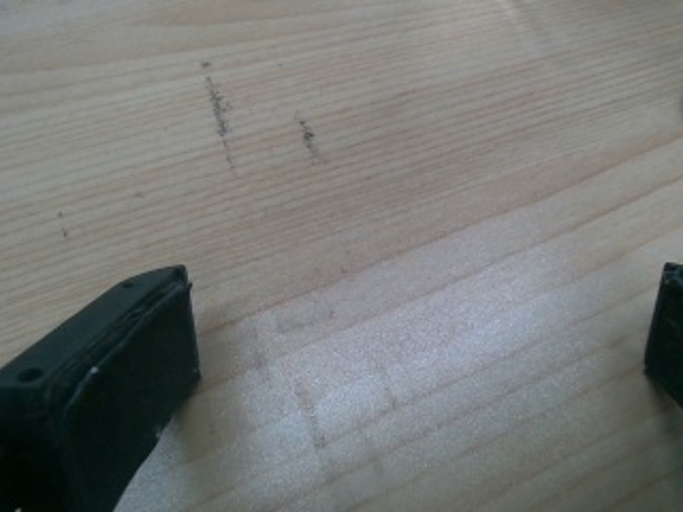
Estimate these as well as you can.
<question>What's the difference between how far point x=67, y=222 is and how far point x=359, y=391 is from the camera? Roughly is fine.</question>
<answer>2 centimetres.</answer>
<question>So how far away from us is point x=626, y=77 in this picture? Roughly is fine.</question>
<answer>13 centimetres.</answer>
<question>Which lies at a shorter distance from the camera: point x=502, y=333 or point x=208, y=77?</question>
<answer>Point x=502, y=333.</answer>
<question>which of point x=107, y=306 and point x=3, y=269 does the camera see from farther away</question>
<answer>Point x=3, y=269.</answer>
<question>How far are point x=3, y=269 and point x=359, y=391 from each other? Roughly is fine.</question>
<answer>9 centimetres.</answer>
